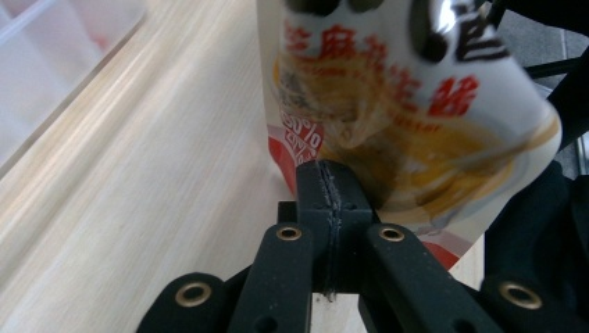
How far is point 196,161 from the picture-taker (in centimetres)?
15.0

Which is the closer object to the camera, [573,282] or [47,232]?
[47,232]

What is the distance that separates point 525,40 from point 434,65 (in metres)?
1.889

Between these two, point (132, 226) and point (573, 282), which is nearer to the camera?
point (132, 226)

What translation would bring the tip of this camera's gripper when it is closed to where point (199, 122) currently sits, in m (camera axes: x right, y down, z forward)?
(-0.060, -0.031, 0.046)

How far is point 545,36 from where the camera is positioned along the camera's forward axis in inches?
59.44

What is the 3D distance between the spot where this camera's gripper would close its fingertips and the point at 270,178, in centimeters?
4.5

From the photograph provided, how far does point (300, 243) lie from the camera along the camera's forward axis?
6.2 cm

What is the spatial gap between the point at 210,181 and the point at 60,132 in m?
0.076

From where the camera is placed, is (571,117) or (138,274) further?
(571,117)

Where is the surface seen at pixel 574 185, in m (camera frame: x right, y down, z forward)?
(0.252, 0.017, 0.270)

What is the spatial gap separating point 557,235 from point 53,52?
0.342 metres

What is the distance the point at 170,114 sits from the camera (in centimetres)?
15.9

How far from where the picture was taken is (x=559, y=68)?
1.156 meters

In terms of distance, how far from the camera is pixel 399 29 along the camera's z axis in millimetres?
56

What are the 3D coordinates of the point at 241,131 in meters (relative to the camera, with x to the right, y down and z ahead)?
(-0.029, -0.019, 0.162)

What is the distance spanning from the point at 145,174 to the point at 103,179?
0.059 ft

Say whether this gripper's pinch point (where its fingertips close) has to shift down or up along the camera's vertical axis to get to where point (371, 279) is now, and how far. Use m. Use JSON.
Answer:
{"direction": "down", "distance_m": 0.018}

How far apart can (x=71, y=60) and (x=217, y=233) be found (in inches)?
4.10

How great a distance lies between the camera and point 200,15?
19.4cm

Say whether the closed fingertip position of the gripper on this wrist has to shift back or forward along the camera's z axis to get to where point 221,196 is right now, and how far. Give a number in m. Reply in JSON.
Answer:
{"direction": "forward", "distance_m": 0.031}

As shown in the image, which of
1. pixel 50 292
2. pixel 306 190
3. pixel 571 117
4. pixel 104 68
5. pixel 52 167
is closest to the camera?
pixel 306 190

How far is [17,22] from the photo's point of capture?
0.107 metres

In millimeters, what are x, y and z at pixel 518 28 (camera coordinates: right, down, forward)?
(1128, -698, 1504)

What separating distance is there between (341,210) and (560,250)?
254 millimetres

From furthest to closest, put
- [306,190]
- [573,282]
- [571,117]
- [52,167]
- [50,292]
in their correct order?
[571,117] > [573,282] > [52,167] > [50,292] > [306,190]

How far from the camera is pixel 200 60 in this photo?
17.8cm
